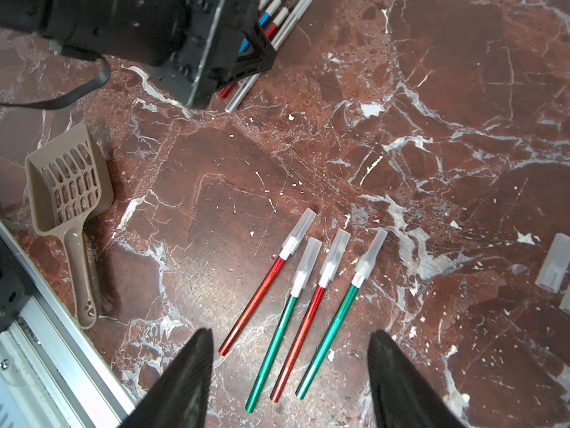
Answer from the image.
Question: As a shutter curtain closes across the frame starting from the right, which is hidden last, the brown slotted scoop at (x=71, y=191) or the translucent protective cap at (x=342, y=236)?
Answer: the brown slotted scoop

Question: If the translucent protective cap at (x=342, y=236) were moved to the opposite side of the gripper, would it then be to the right of the gripper from the camera's view?
Answer: no

